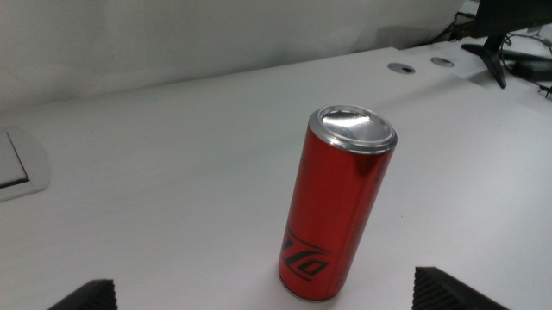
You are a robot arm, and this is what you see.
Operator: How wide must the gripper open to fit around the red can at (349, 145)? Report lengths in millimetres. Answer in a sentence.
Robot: Edge to edge, the red can at (349, 145) spans 50 mm.
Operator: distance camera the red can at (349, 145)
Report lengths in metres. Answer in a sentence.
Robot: The red can at (349, 145) sits 0.215 m from the camera.
